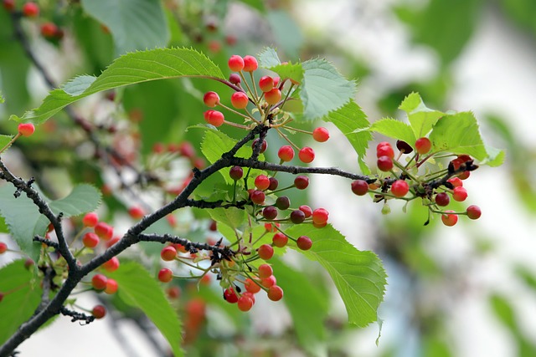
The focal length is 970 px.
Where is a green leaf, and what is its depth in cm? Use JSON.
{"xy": [127, 77], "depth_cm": 52.0}
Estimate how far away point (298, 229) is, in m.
0.56
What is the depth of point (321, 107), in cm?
47.5
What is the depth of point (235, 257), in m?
0.54
